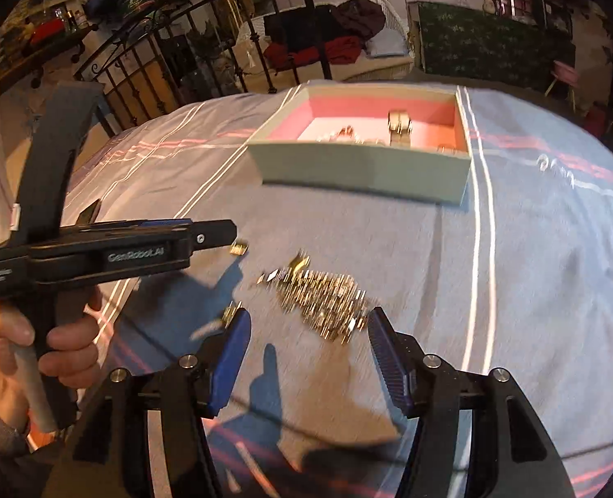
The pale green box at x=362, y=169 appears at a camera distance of twenty centimetres.
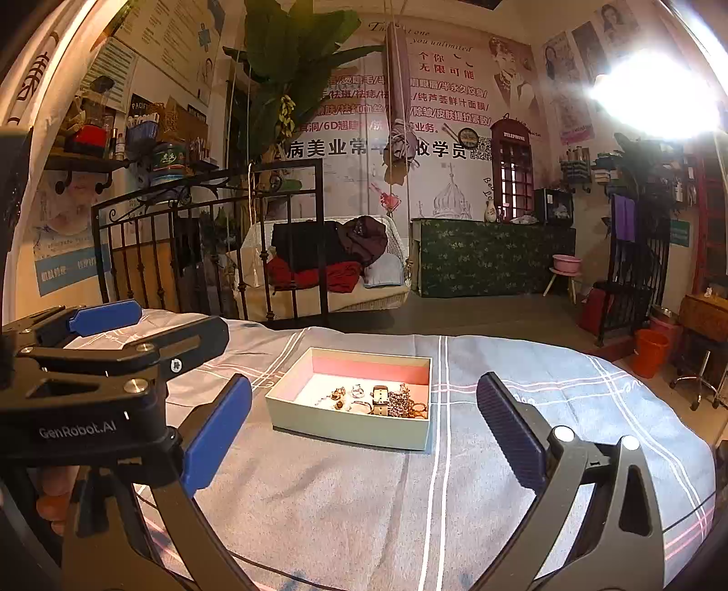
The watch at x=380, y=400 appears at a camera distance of thirty-five centimetres.
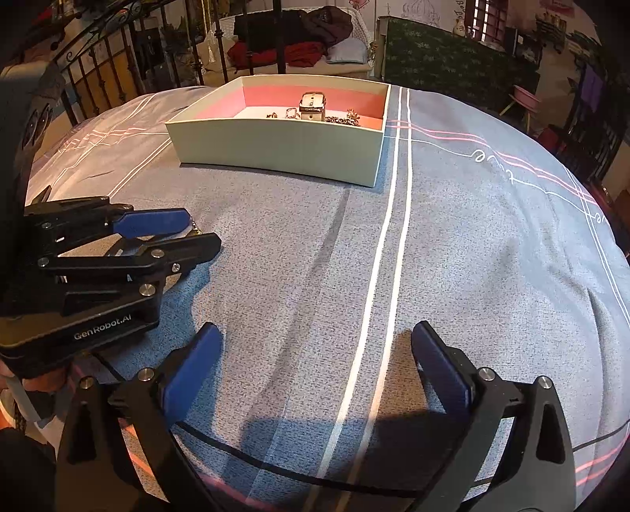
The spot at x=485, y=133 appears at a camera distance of twenty-four centimetres.
